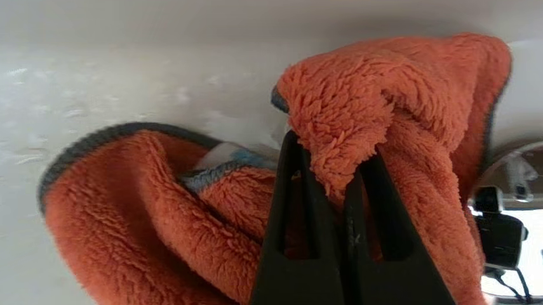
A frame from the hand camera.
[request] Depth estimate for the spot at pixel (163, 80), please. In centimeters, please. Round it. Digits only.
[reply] 18
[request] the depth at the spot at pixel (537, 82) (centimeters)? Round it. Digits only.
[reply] 15
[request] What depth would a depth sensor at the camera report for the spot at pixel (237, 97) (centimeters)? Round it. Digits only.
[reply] 17
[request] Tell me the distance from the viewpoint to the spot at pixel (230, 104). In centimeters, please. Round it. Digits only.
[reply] 17
